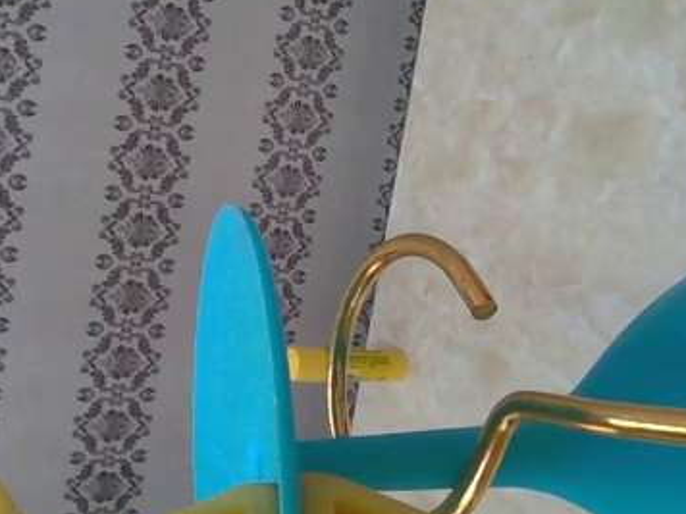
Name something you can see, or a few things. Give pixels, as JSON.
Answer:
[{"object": "blue glass", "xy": [241, 378]}, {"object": "rack", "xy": [415, 245]}]

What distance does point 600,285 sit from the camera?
1.567 ft

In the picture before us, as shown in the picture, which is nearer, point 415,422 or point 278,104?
point 415,422

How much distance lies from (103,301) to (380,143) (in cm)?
30.5

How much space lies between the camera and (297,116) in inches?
27.56

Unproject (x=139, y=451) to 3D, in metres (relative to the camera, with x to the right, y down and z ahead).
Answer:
(-0.187, 0.179, 0.688)

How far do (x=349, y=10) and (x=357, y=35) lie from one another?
0.080 feet

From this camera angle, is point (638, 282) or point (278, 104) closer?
point (638, 282)

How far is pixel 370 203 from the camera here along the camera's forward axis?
0.758 metres

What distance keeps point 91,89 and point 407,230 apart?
0.290 meters

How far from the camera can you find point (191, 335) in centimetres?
69.1

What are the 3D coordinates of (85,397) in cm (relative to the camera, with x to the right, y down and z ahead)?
(-22.6, 12.4, 65.3)

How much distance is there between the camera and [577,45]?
508 mm

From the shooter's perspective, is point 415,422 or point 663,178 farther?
point 415,422

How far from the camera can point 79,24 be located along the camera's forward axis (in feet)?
1.928

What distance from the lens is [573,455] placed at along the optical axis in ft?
0.401

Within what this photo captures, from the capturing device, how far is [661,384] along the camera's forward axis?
12.7 centimetres

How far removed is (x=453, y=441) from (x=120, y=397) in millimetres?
600
